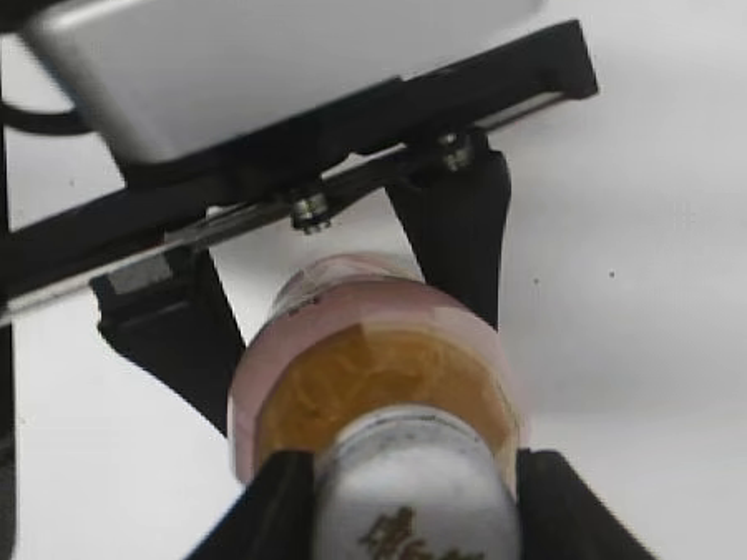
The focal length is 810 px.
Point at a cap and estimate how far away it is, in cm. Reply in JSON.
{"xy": [415, 552], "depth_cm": 9.9}
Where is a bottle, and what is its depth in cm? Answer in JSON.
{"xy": [372, 373], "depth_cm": 13.2}
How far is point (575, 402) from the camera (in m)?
0.33
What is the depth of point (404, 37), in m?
0.10
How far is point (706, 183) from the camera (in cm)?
33.1
